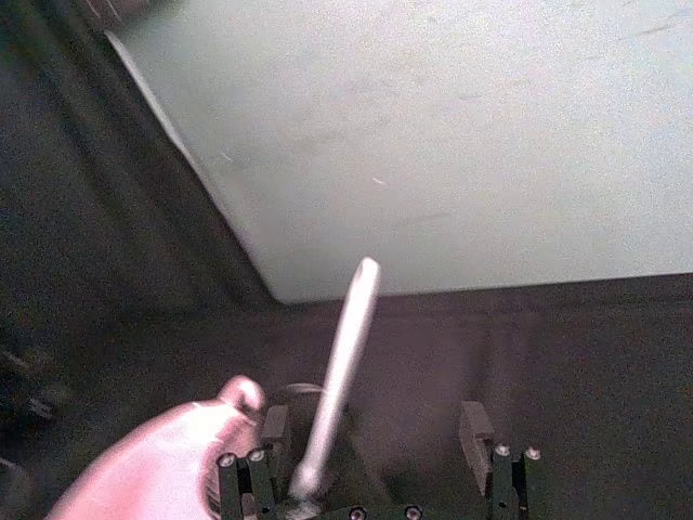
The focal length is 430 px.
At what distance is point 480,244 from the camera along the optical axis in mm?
765

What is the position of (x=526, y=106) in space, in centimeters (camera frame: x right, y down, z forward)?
(25.8, -22.0, 60.5)

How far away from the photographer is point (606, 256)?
2.228 feet

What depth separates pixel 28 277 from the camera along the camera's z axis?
82.5 centimetres

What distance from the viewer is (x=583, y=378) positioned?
0.313 meters

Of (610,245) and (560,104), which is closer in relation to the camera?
(560,104)

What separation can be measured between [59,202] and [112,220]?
0.100 m

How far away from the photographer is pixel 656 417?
0.886 feet

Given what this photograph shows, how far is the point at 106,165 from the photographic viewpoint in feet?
2.880

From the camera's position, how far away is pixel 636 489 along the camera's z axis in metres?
0.246

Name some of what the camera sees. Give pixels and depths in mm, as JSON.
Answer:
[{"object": "spoon", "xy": [338, 379], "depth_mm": 231}]

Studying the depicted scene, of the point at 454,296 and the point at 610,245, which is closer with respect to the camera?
the point at 454,296

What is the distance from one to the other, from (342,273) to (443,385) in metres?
0.602

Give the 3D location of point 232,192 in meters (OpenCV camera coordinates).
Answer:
(-0.256, -0.154, 0.963)

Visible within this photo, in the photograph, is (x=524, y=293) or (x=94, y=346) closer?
(x=524, y=293)

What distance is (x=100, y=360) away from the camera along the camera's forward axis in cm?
71.7

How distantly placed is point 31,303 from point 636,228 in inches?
42.50

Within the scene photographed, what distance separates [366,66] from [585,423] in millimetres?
581
